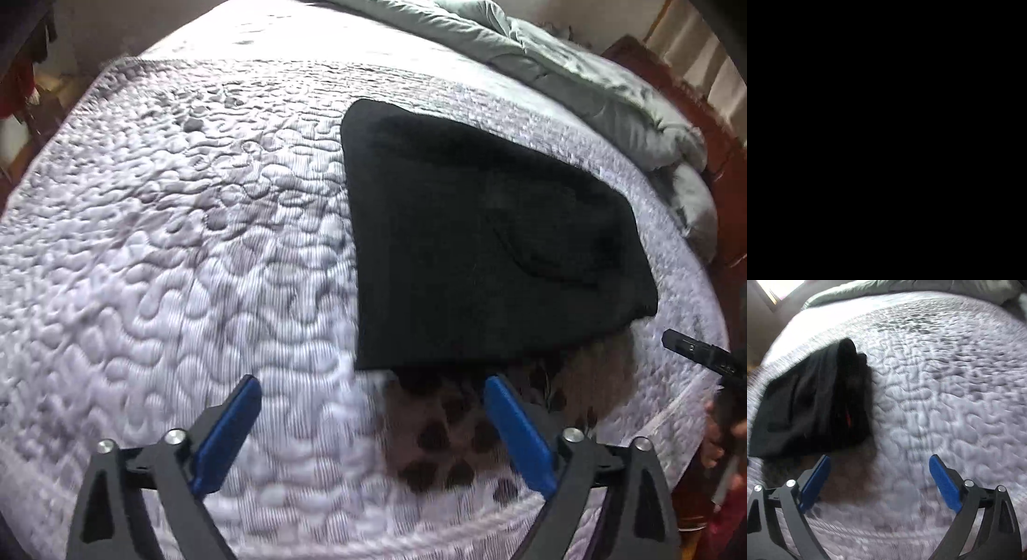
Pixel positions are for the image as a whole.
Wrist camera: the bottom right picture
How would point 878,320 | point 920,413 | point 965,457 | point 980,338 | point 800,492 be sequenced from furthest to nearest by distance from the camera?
1. point 878,320
2. point 980,338
3. point 920,413
4. point 965,457
5. point 800,492

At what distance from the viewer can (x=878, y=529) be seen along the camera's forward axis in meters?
0.131

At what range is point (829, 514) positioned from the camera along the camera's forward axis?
146 millimetres

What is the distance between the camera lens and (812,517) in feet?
0.480

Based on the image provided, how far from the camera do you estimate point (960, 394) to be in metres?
0.168

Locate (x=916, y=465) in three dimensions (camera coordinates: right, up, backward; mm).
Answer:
(36, -55, -150)

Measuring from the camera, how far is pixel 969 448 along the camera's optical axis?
141 mm

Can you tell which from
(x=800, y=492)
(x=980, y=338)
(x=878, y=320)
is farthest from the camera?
(x=878, y=320)

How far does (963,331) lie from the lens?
0.223 m

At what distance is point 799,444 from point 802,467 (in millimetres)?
62

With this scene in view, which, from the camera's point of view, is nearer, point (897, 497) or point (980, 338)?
point (897, 497)

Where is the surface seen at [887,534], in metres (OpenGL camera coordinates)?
(0.003, -0.150, -0.126)

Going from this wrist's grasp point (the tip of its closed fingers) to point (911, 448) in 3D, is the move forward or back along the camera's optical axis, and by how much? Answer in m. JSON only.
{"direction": "forward", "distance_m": 0.031}

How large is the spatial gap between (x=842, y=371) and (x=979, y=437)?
20.0cm

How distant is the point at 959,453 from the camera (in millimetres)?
143

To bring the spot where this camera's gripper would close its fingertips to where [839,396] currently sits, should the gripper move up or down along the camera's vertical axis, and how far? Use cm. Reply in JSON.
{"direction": "up", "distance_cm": 6.7}

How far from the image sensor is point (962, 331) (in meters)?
0.225

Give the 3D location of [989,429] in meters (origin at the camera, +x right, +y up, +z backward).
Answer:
(0.142, -0.012, -0.141)

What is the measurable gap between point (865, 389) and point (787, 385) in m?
0.154

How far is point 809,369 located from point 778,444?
0.429 feet

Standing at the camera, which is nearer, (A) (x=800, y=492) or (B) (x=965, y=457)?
(A) (x=800, y=492)

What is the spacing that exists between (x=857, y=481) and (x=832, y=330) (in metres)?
0.517

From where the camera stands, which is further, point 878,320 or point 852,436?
point 878,320

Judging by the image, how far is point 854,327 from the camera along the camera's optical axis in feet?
1.131

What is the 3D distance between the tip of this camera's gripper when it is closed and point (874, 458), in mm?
39

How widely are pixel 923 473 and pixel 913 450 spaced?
0.031m

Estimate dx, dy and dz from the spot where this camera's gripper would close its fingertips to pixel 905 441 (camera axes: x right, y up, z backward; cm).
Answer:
(2.8, 1.1, -3.5)
